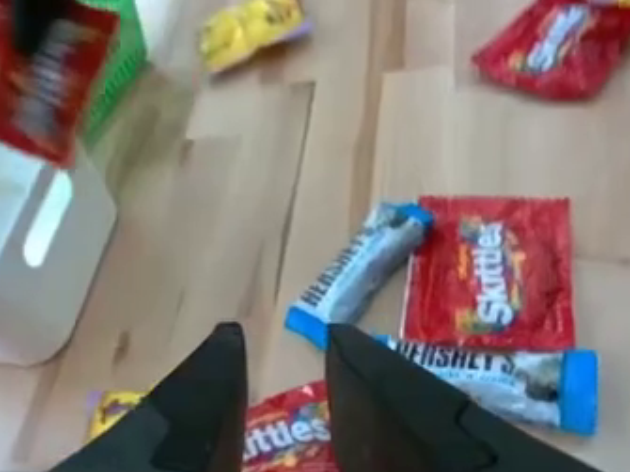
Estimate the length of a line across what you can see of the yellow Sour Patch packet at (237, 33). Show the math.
Real size ≈ 8.0 cm
Opposite edges: (199, 51), (300, 5)
Size in the image = √((300 - 199)² + (51 - 5)²) = 111 px
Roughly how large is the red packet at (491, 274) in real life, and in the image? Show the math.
Real size ≈ 7.1 cm
Opposite edges: (409, 274), (570, 274)
Size in the image = 570 - 409 = 161 px
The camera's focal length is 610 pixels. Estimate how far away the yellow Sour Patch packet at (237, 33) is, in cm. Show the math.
Depth = focal length · real size / size in the image = 610 · 8.0 / 111 = 44.0 cm
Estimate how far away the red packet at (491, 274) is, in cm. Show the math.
Depth = focal length · real size / size in the image = 610 · 7.1 / 161 = 26.9 cm
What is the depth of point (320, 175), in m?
0.359
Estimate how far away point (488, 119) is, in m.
0.341
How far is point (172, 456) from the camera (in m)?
0.061
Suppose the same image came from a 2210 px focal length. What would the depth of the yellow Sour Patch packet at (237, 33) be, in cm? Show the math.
Depth = focal length · real size / size in the image = 2210 · 8.0 / 111 = 159.3 cm
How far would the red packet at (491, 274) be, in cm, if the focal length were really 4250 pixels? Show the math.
Depth = focal length · real size / size in the image = 4250 · 7.1 / 161 = 187.4 cm
